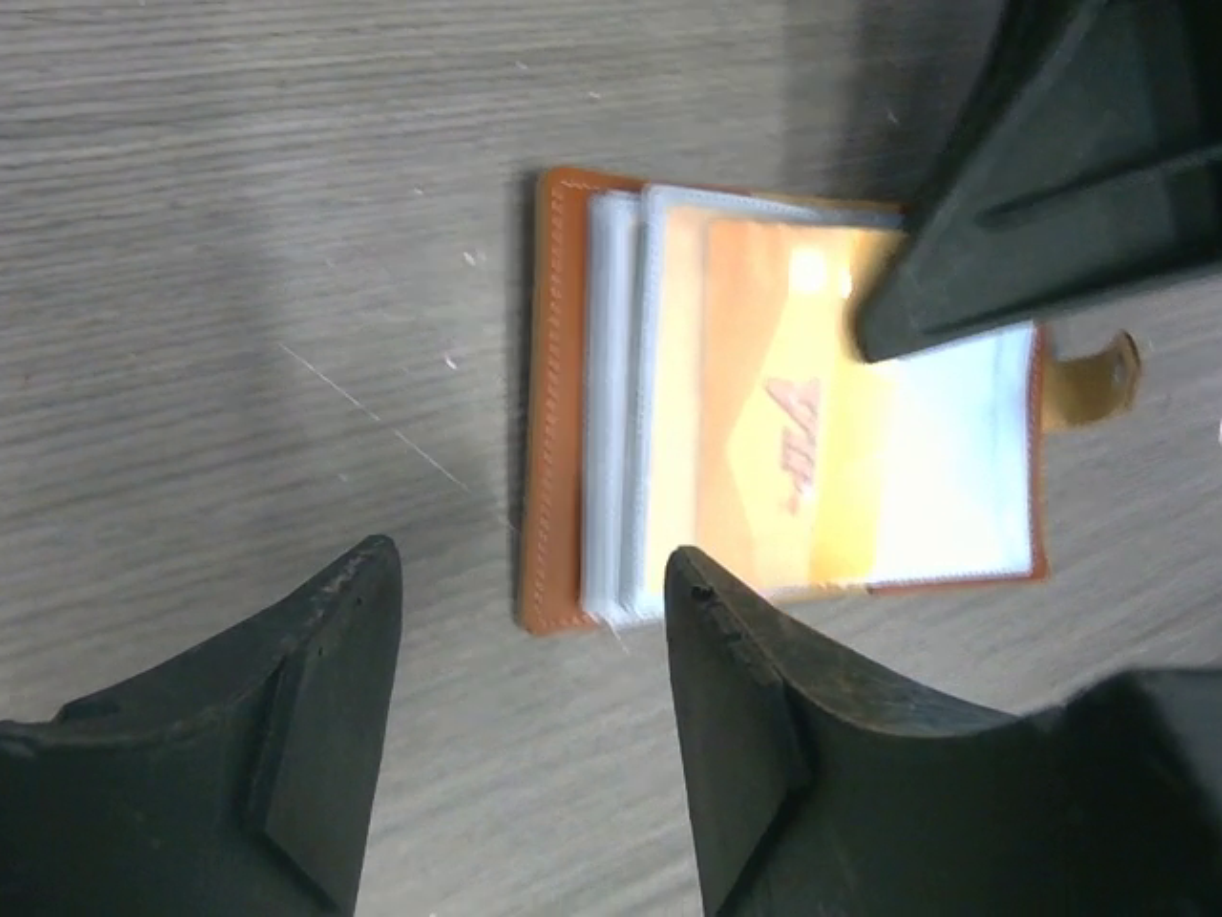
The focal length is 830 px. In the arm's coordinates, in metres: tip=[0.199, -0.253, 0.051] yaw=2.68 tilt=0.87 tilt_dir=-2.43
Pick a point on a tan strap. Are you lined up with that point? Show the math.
Tan strap: pixel (1093, 383)
Spot straight below the gripper: (463, 530)
Offset right in the image ≈ 0.178 m
Offset up in the image ≈ 0.034 m
Image right, in the arm's axes = (cos(yaw), sin(yaw)) = (cos(2.68), sin(2.68)) = (-0.895, 0.445)
Image up, in the arm's axes = (-sin(yaw), cos(yaw)) = (-0.445, -0.895)
Move = offset right × image right + offset up × image up = 0.178 × (-0.895, 0.445) + 0.034 × (-0.445, -0.895) = (-0.174, 0.049) m
New position = tip + move = (0.199, -0.253) + (-0.174, 0.049) = (0.025, -0.204) m
Length of the move = √((-0.174)² + 0.049²) = 0.181 m
Lined up (within 0.02 m)? 0.181 ≥ 0.02, so no
